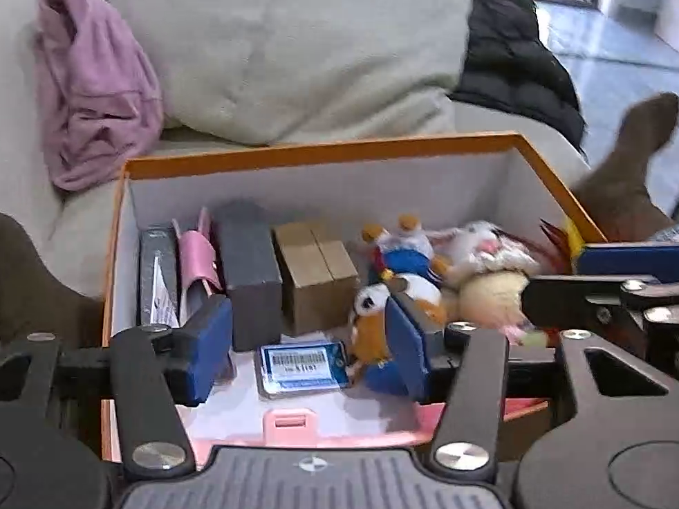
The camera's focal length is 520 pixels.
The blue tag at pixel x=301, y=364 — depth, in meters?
0.31 m.

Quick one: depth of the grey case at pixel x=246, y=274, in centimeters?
29 cm.

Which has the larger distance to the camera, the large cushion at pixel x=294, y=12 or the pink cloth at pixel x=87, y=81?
The large cushion.

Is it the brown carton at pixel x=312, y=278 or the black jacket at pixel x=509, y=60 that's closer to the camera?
The brown carton.

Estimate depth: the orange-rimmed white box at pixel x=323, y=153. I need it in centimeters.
33 cm.

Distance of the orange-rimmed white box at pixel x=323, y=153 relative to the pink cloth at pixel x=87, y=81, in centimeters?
25 cm.

